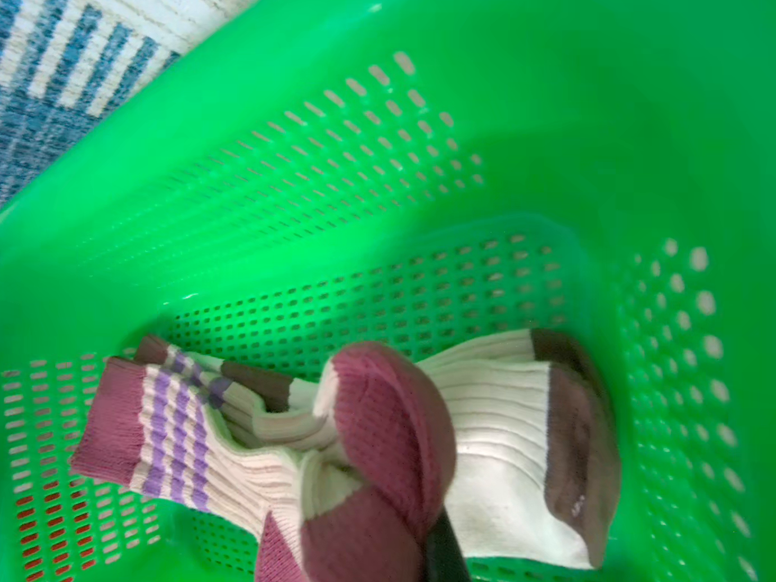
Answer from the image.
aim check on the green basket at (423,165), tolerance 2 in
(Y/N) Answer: N
